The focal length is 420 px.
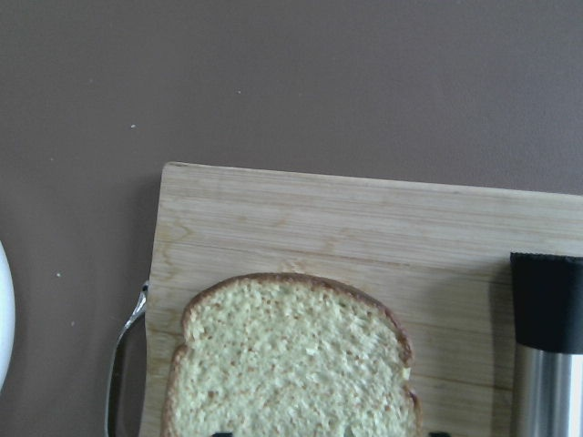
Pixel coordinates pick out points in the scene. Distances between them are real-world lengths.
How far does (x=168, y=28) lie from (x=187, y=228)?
0.117 m

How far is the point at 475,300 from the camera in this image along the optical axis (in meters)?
0.184

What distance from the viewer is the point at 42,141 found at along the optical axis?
0.247 meters

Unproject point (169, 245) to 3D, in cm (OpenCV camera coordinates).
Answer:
(-6.1, 1.4, 21.1)

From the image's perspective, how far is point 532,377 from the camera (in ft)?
0.522

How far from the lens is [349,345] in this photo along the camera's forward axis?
6.92 inches

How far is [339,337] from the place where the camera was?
0.177 metres

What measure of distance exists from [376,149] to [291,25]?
0.081 m

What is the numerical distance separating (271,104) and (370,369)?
140 millimetres

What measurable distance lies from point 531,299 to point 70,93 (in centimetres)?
25.8

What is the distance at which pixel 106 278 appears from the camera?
23.5 cm

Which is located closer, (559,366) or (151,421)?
(559,366)

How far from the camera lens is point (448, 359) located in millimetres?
184

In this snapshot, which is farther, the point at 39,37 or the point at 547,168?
the point at 39,37

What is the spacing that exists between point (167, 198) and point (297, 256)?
73 millimetres

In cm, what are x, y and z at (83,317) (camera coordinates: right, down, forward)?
(-11.7, 5.6, 23.6)

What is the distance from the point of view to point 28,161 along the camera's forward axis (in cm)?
24.8

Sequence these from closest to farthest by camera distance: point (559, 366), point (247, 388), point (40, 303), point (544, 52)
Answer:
point (559, 366) < point (247, 388) < point (544, 52) < point (40, 303)

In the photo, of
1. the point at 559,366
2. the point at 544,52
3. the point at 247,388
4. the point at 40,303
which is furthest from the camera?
the point at 40,303

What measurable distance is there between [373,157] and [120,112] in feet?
0.472

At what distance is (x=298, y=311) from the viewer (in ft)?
0.590

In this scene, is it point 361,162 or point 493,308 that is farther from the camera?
point 361,162

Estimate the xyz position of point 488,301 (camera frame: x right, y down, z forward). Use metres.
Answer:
(0.085, 0.037, 0.183)
